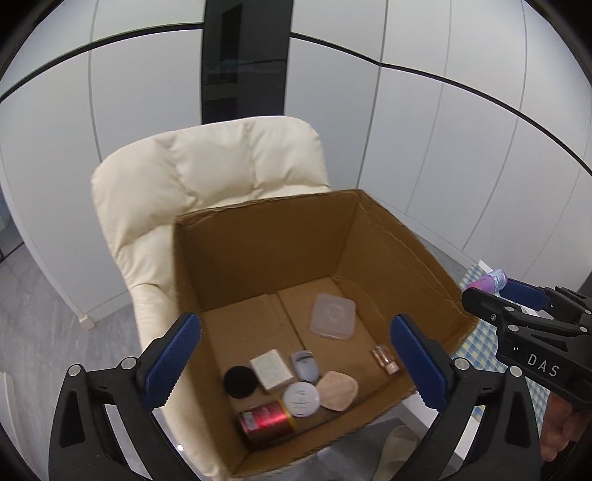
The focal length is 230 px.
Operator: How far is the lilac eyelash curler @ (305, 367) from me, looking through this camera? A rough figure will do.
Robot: Its depth is about 0.33 m.
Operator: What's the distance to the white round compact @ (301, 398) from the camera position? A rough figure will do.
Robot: 0.28 m, roughly.
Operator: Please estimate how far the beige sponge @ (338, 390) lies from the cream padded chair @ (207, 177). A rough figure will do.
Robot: It comes to 0.45 m.
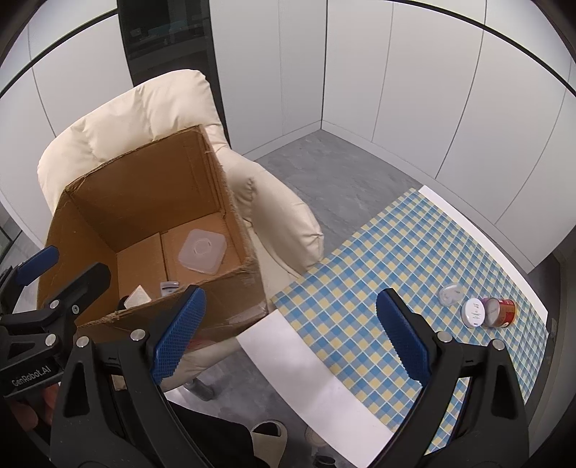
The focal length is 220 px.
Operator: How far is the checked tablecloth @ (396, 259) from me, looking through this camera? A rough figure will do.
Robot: Its depth is about 0.37 m.
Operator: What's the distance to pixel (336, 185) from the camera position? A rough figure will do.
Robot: 1.17 m, roughly.
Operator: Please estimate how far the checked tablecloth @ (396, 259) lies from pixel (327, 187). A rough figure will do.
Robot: It comes to 0.84 m.
